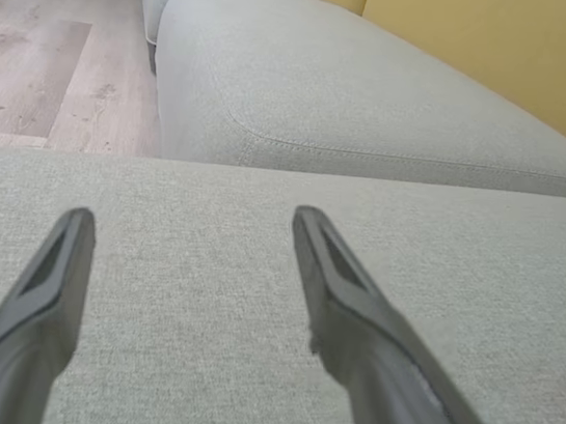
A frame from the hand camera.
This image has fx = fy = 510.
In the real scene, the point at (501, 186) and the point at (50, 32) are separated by 179.8cm, point to point.
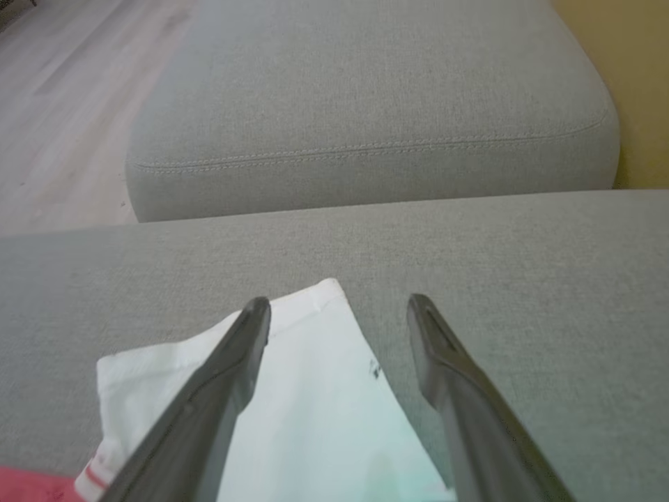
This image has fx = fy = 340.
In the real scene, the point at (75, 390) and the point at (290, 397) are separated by 12.0cm, point to point.
